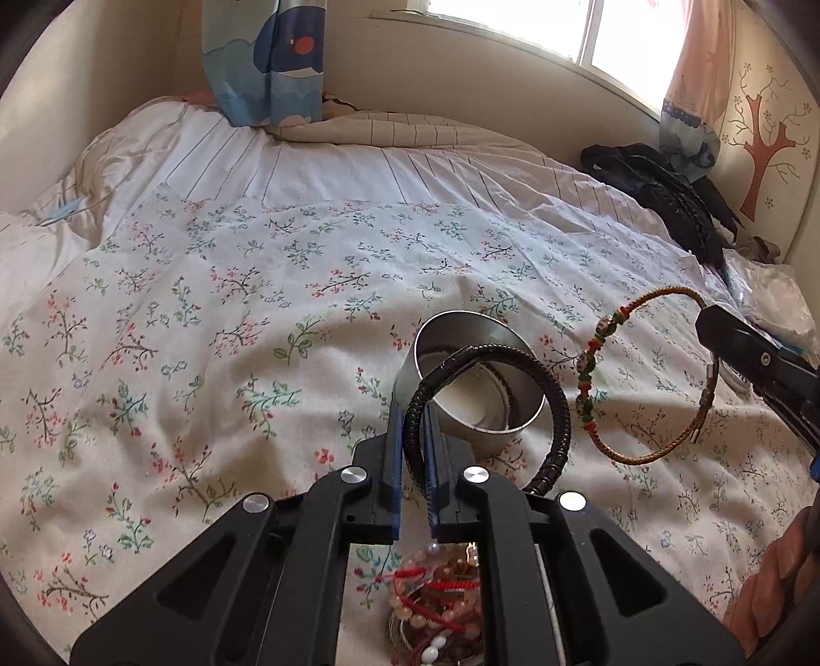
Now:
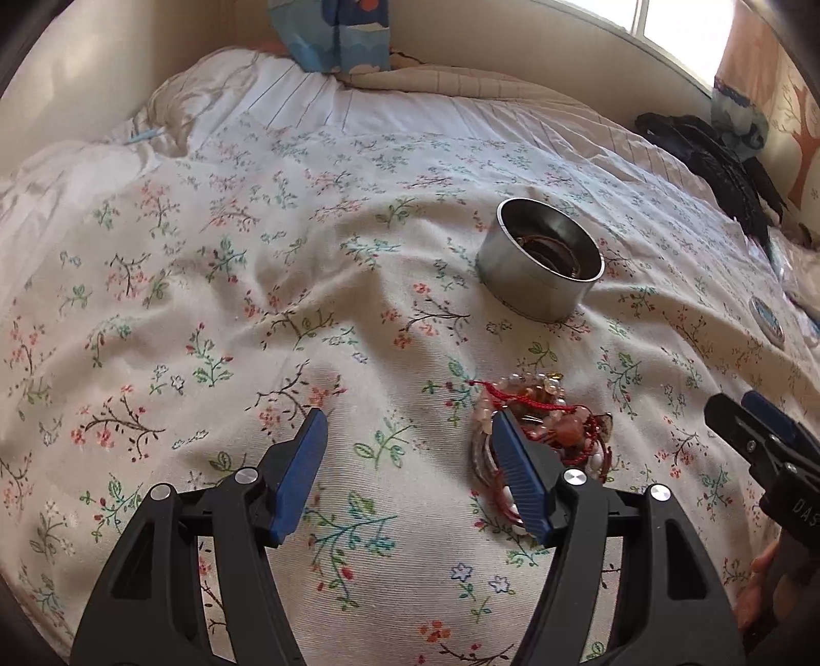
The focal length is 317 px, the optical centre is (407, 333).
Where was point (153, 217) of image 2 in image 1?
[60, 340]
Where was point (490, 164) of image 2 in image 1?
[419, 240]
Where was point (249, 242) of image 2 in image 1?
[147, 383]
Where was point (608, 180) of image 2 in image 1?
[553, 237]
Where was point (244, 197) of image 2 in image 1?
[142, 319]
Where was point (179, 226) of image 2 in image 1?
[86, 348]
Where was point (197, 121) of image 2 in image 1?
[115, 195]
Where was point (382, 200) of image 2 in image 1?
[282, 325]
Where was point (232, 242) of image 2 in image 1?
[130, 386]
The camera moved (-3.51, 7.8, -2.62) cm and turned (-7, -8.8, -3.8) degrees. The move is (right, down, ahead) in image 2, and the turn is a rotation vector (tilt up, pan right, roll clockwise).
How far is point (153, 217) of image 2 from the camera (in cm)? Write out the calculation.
In image 1: (60, 340)
Lens distortion: too large to triangulate
Depth ≈ 21.6 cm
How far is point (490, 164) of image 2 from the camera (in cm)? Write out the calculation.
In image 1: (419, 240)
Lens distortion: too large to triangulate
Depth ≈ 39.0 cm
